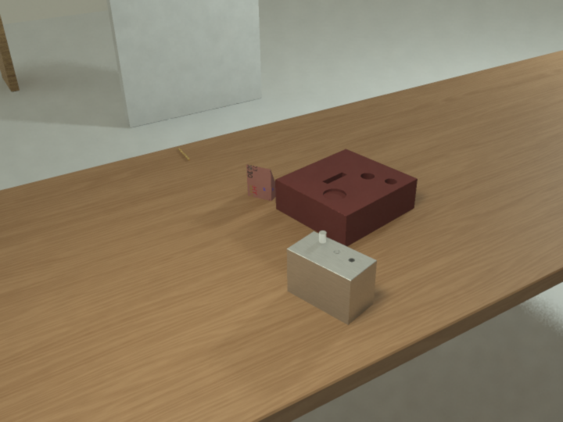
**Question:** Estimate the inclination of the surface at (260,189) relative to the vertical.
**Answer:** 0 deg.

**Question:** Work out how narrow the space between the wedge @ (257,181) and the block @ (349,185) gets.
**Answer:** 2.5 cm.

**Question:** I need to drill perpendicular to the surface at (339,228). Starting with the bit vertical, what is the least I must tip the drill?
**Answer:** 90 deg.

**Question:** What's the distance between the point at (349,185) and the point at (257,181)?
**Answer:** 16.2 cm.

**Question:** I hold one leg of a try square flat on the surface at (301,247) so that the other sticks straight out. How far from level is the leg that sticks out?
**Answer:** 90 deg.

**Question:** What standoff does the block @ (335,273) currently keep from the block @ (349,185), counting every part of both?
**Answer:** 7.8 cm.

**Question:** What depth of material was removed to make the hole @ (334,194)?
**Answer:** 0.4 cm.

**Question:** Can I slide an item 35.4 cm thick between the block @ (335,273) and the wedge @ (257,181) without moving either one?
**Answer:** No.

